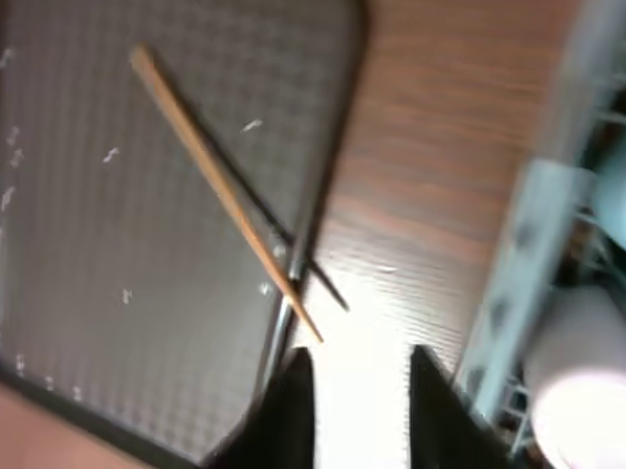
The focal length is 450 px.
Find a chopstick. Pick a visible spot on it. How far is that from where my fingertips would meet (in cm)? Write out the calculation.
Where the fingertips would meet: pixel (368, 383), depth ~ 9.5 cm
Chopstick: pixel (148, 73), depth ~ 31.5 cm
Forward = object depth - fingertip depth = 31.5 - 9.5 = 22.0 cm
Right of the fingertips ~ -15.6 cm
Down from the fingertips ~ -13.9 cm
Total distance = sqrt(forward**2 + right**2 + down**2) = sqrt(22.0**2 + (-15.6)**2 + (-13.9)**2) = 30.3 cm
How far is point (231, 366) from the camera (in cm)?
34.2
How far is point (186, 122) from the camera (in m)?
0.314
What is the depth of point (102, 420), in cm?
39.3
